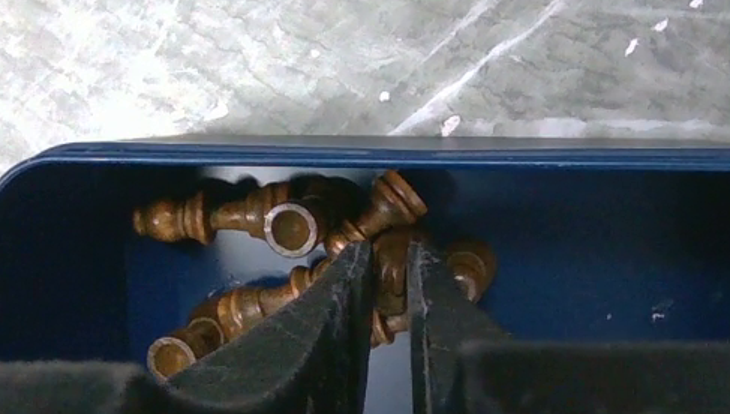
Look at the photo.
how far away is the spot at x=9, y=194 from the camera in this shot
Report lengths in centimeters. Approx. 14.5 cm
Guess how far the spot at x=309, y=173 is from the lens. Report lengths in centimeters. Approx. 18.6 cm
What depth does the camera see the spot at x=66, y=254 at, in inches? Approx. 6.7 in
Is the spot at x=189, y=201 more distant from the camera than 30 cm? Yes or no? No
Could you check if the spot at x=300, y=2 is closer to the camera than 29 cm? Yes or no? Yes
